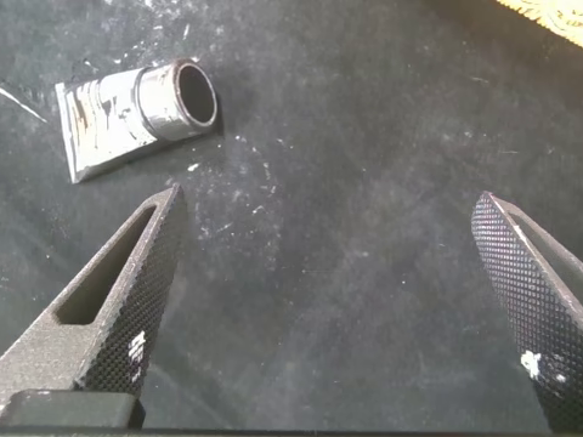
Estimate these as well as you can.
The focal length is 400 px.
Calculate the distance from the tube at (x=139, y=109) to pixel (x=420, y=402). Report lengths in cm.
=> Around 26.0 cm.
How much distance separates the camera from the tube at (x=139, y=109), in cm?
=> It's roughly 24.6 cm from the lens.
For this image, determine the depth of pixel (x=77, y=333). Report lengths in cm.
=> It's about 7.5 cm away.
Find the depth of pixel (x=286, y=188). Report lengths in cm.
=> It's 27.1 cm away.
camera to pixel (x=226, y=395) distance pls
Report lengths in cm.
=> Estimated at 28.7 cm.
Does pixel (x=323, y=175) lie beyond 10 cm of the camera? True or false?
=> True
